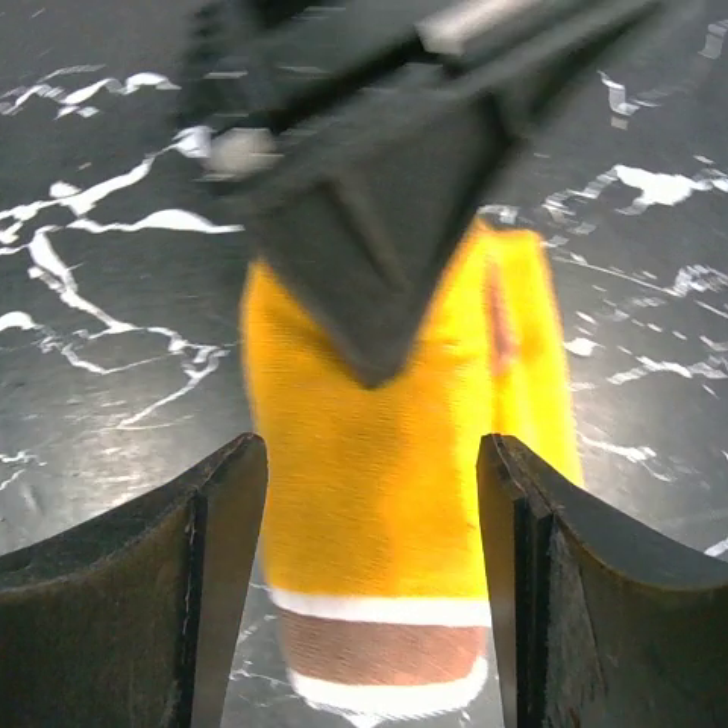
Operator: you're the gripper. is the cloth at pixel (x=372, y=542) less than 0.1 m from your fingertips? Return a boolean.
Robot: true
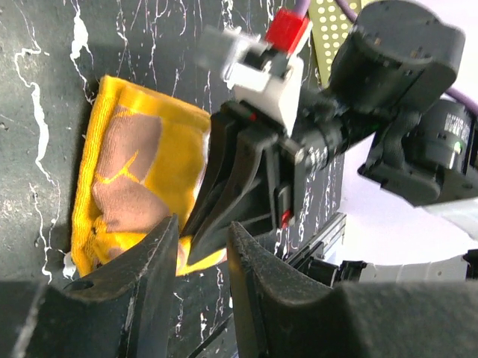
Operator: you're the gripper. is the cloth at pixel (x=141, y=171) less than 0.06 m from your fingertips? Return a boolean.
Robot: false
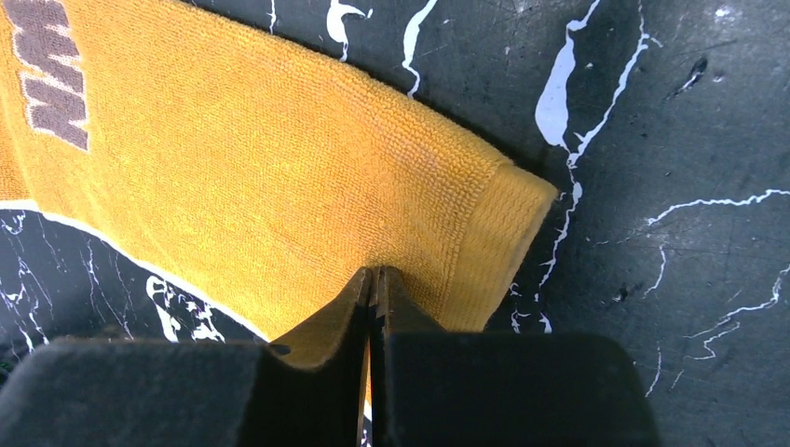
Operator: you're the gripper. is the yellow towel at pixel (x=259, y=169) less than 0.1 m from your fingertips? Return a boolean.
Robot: true
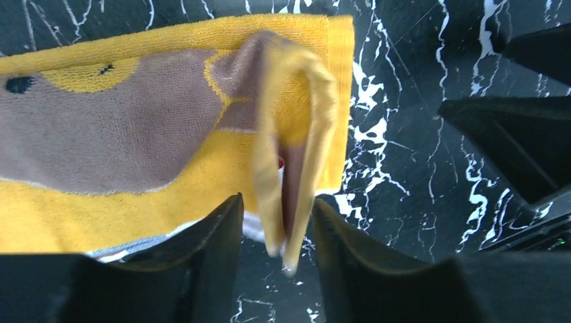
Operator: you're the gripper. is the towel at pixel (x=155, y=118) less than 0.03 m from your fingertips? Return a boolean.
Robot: false
